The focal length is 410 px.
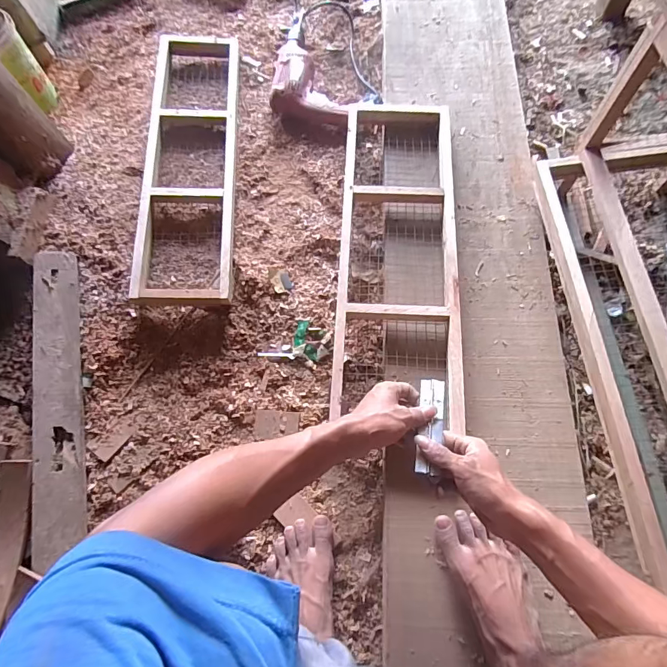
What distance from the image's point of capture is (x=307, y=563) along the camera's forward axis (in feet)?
1.865

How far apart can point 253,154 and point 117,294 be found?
38.7 cm

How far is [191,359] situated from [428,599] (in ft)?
1.646

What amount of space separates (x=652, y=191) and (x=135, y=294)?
0.973 metres

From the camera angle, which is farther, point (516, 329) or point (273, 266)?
point (273, 266)

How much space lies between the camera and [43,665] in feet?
0.545

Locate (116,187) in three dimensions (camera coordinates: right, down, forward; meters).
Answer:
(-0.413, -0.279, 0.781)

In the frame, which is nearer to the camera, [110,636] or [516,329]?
[110,636]

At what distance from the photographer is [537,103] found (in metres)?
0.880

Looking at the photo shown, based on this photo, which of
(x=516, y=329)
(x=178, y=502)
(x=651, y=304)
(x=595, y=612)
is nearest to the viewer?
(x=178, y=502)

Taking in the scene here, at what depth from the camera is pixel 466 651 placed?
0.513m

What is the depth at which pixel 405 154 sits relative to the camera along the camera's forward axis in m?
0.788

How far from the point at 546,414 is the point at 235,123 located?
31.02 inches

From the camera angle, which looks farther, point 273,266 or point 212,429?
point 273,266

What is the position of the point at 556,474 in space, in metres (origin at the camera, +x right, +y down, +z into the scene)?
(0.314, 0.199, 0.578)

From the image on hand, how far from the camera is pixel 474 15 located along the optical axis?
0.928 meters

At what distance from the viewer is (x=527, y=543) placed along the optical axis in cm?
39.1

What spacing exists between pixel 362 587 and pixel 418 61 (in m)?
0.998

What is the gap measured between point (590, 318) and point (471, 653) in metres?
0.471

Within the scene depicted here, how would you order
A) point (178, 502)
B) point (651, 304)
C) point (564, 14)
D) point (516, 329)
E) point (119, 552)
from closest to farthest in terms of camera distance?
point (119, 552) < point (178, 502) < point (651, 304) < point (516, 329) < point (564, 14)

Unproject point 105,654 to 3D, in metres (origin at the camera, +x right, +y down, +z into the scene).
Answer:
(-0.097, 0.136, 0.174)

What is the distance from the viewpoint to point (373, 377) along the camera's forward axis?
2.203ft

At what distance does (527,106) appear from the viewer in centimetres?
88.3
